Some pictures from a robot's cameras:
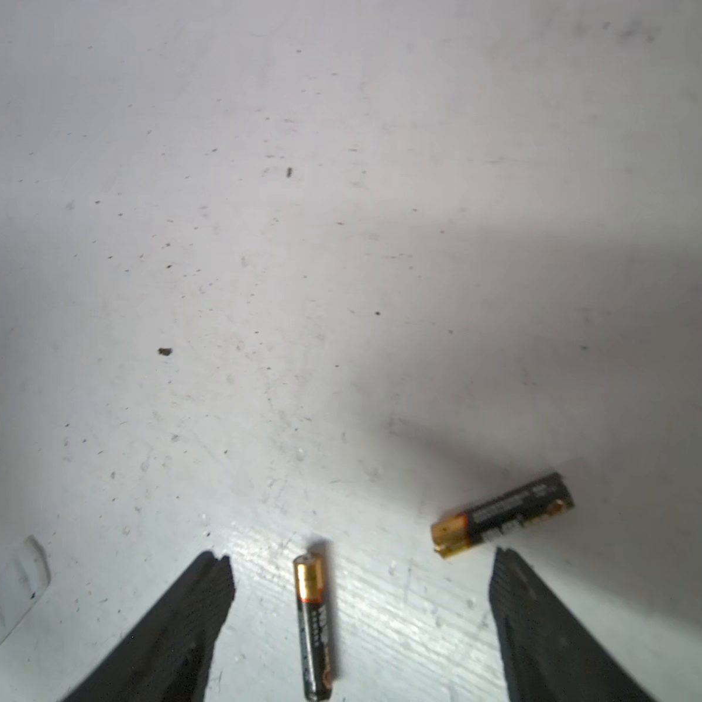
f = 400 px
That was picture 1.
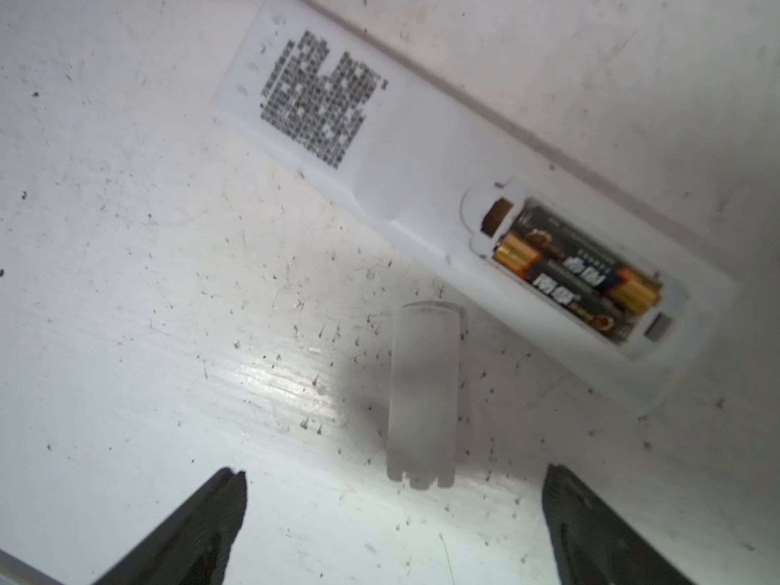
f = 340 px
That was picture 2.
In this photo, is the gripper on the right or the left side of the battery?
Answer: Left.
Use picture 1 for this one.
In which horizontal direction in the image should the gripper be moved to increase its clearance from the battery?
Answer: Left.
